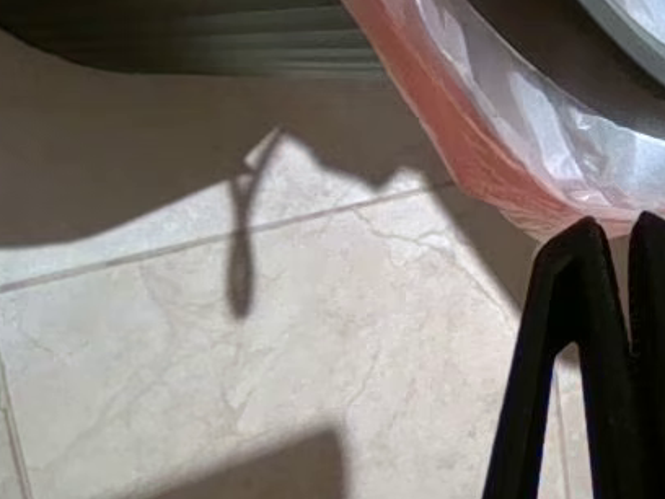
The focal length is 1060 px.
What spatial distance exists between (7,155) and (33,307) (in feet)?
0.193

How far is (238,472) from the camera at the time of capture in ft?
1.619

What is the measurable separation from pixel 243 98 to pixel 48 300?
0.400 ft

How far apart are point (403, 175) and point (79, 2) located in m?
0.229

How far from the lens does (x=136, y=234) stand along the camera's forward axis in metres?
0.459

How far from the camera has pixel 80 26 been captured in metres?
0.366

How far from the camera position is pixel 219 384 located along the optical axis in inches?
19.08

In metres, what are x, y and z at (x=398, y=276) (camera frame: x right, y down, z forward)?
(0.034, 0.014, 0.541)

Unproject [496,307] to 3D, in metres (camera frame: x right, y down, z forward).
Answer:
(0.091, 0.032, 0.585)

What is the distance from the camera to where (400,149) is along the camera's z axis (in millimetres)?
540

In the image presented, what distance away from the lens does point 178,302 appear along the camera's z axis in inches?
18.62

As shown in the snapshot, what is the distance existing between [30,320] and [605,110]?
295 millimetres

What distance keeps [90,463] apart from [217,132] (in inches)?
5.88

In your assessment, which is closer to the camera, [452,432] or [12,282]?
[12,282]

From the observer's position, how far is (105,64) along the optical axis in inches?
16.42

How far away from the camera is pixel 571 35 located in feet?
0.594

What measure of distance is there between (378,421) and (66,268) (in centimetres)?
17.7

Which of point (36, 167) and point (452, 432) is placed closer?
point (36, 167)

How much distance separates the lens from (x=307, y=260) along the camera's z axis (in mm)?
509

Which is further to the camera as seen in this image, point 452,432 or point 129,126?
point 452,432

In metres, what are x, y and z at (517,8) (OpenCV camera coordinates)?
(0.031, -0.040, 0.177)
